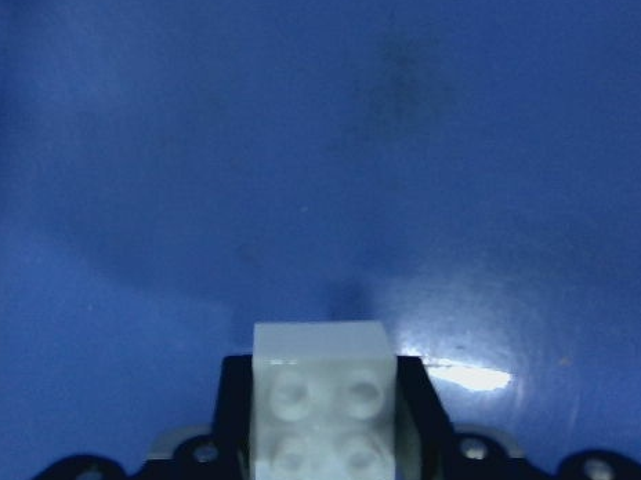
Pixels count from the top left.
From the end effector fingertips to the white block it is 2.0cm.
